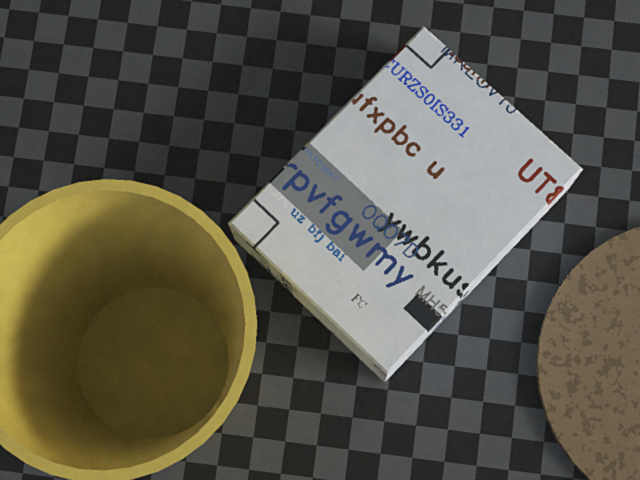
**Question:** what depth is the box @ (x=404, y=202) at
No need to be exact.
**Answer:** 0.41 metres

**Question:** How far into the scene is the cup @ (x=118, y=330), counting from the camera? No need to be exact.
**Answer:** 0.43 metres

**Question:** For this image, determine the depth of the spot at (x=620, y=29). No need to be exact.
**Answer:** 0.45 metres

**Question:** need distance the cup @ (x=118, y=330) to the box @ (x=404, y=202)
No need to be exact.
**Answer:** 0.10 metres

**Question:** For this image, determine the depth of the spot at (x=153, y=141). No need to be exact.
**Answer:** 0.45 metres

**Question:** Range to the spot at (x=33, y=477)? No need to be exact.
**Answer:** 0.43 metres

**Question:** Depth of the spot at (x=262, y=246) from the viewer? No need to be exact.
**Answer:** 0.41 metres

**Question:** How far is it from the spot at (x=33, y=477) over to the spot at (x=612, y=281)? No need to be exact.
**Answer:** 0.20 metres

